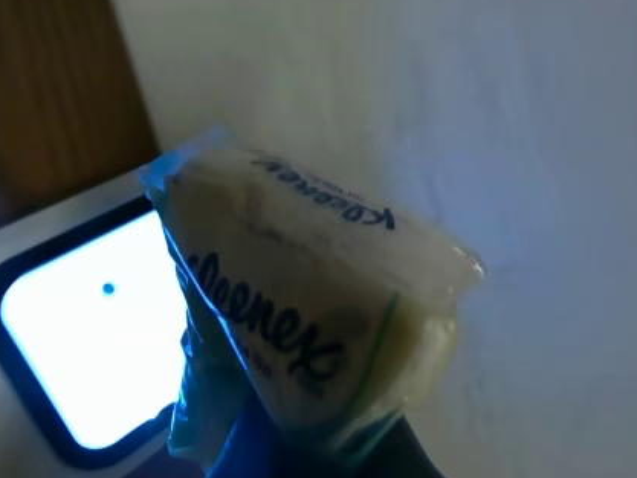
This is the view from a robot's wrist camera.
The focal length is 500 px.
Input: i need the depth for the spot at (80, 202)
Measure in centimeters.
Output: The distance between the lens and the spot at (80, 202) is 14 centimeters.
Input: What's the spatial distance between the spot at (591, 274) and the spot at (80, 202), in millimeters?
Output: The spot at (80, 202) lies at a distance from the spot at (591, 274) of about 176 millimeters.
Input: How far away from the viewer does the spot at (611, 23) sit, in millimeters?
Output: The camera is separated from the spot at (611, 23) by 153 millimeters.
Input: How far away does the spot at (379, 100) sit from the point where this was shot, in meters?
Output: Measured from the camera, the spot at (379, 100) is 0.20 meters away.
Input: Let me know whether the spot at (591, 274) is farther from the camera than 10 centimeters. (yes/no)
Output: Yes
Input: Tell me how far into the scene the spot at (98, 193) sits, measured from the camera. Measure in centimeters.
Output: The z-distance from the camera to the spot at (98, 193) is 15 centimeters.
